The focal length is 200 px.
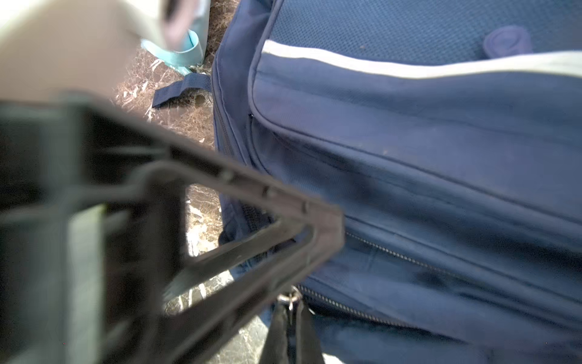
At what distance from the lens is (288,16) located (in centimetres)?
13.8

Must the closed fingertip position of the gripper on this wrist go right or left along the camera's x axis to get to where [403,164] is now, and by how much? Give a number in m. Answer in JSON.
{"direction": "right", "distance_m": 0.050}

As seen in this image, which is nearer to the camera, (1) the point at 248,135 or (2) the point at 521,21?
(2) the point at 521,21

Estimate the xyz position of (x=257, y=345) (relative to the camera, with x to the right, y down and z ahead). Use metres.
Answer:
(-0.024, 0.117, 0.157)

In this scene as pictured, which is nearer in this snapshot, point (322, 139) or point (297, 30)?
point (322, 139)

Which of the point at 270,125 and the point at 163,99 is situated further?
the point at 163,99

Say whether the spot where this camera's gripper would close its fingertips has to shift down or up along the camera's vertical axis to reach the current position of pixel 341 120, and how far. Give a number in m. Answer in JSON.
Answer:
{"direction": "up", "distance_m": 0.081}

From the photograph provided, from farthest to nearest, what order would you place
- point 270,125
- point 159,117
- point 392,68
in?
point 159,117
point 270,125
point 392,68

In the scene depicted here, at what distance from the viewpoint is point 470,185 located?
75 mm

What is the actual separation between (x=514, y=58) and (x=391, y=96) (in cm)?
4.2

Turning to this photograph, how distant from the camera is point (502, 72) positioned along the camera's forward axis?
0.077m

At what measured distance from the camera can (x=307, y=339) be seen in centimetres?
6.8

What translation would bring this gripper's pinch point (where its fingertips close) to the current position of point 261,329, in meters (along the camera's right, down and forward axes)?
(-0.020, 0.057, 0.065)

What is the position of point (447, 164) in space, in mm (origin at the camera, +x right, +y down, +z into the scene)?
(62, -7, 80)

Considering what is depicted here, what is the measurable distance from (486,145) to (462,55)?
4.0 cm

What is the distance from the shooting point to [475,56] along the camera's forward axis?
8.6 cm

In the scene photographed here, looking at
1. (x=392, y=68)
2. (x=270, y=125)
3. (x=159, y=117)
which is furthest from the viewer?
(x=159, y=117)

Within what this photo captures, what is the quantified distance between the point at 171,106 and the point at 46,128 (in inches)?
10.48

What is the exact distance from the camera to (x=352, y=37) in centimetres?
11.6

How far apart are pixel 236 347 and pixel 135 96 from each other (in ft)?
1.064

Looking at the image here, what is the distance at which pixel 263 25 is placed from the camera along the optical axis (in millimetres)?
149

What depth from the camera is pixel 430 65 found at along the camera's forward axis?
0.093 m

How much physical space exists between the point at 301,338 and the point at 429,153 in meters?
0.082

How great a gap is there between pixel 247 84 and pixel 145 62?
26.8 centimetres

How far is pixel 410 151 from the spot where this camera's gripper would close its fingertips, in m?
0.083

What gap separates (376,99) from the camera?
101mm

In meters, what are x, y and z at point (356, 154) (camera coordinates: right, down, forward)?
(0.033, -0.013, 0.099)
